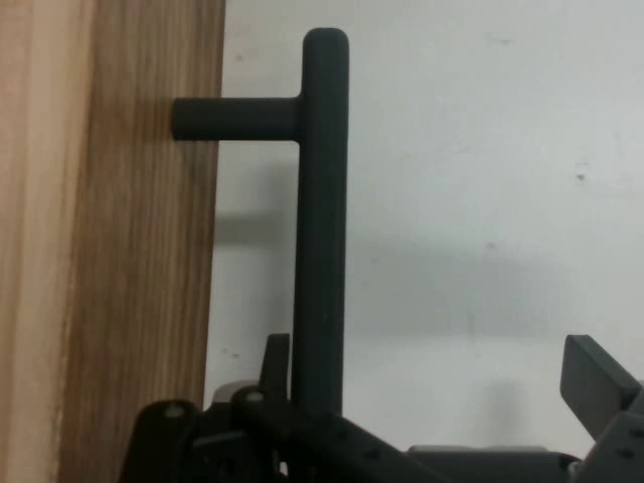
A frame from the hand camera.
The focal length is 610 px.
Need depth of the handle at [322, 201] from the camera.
The camera is 0.157 meters from the handle at [322, 201].
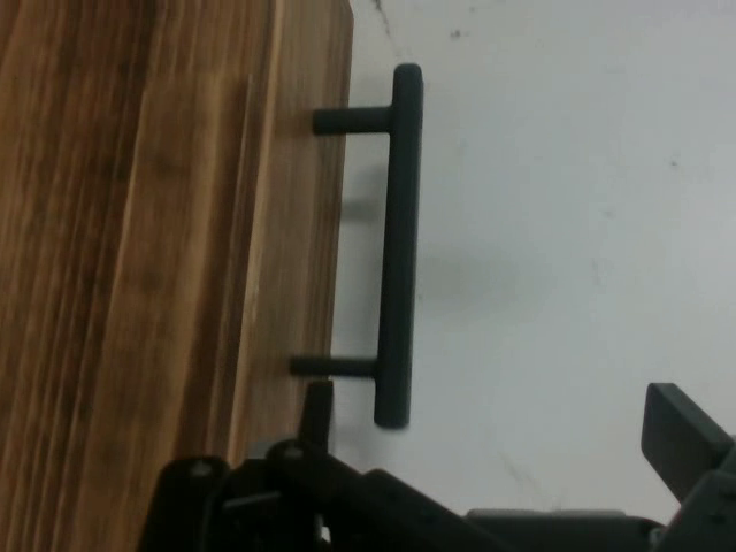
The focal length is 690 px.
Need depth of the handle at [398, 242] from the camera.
The camera is 0.323 meters from the handle at [398, 242].
